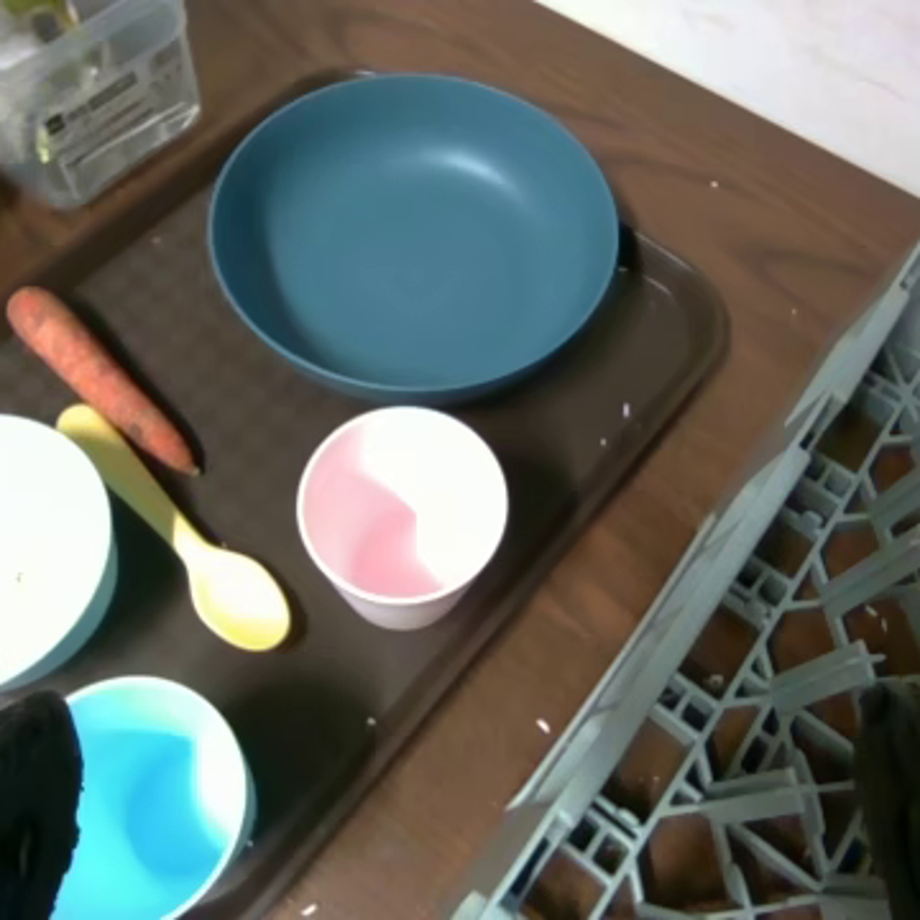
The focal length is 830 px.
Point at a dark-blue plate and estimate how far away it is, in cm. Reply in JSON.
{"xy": [415, 215], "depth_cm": 46.3}
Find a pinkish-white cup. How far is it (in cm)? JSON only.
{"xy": [402, 489], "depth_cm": 35.0}
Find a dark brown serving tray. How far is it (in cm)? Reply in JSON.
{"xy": [323, 701], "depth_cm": 35.1}
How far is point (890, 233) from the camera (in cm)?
48.1
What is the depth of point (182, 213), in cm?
46.3
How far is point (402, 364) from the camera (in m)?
0.42
